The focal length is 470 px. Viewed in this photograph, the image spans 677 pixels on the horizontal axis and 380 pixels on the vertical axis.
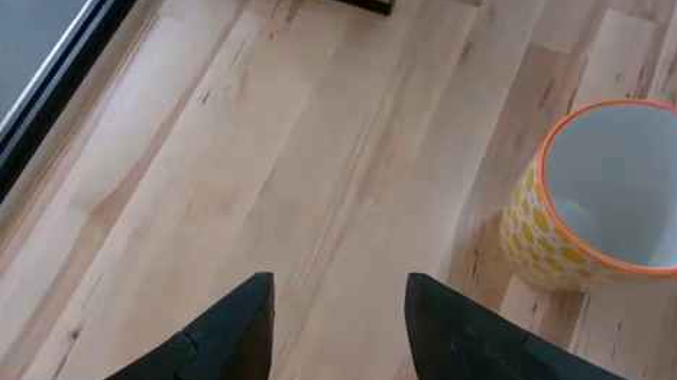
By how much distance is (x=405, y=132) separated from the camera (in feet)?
1.142

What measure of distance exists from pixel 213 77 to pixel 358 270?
0.633 ft

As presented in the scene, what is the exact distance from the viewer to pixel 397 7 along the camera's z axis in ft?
1.276

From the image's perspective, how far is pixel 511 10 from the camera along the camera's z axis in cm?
38.2

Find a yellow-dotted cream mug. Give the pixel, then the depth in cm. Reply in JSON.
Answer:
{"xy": [632, 205], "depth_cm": 27.7}

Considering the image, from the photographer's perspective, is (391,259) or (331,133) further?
(331,133)

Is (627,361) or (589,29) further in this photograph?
(589,29)

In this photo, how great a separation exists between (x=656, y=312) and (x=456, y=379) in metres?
0.282

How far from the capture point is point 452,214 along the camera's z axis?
0.324m

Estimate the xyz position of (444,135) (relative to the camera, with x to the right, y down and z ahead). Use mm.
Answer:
(76, -39, 346)

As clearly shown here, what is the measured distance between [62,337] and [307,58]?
27.3cm

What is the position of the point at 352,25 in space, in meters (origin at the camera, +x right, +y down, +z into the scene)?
(0.010, -0.132, 0.384)

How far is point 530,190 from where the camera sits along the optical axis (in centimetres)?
23.4

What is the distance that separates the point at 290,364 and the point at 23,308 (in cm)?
19.6

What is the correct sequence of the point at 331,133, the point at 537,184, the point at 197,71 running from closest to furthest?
the point at 537,184 → the point at 331,133 → the point at 197,71

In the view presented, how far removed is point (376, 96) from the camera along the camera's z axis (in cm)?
36.0

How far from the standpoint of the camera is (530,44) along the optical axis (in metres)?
0.370

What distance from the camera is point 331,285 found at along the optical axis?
310mm
